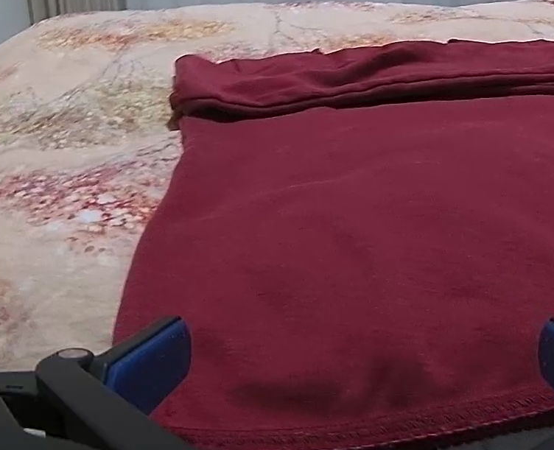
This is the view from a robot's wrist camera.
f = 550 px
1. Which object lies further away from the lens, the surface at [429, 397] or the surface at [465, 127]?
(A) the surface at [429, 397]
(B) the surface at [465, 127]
B
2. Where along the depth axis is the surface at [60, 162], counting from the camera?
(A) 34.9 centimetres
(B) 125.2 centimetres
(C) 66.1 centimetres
A
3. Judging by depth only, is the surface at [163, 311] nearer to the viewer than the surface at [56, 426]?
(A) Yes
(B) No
B
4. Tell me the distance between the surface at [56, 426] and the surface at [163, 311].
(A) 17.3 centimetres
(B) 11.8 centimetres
B
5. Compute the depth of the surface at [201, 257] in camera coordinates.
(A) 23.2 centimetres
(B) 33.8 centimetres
A
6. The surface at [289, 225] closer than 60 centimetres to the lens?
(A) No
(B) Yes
B
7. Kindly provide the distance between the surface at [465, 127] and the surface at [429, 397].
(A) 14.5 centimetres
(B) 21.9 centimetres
B
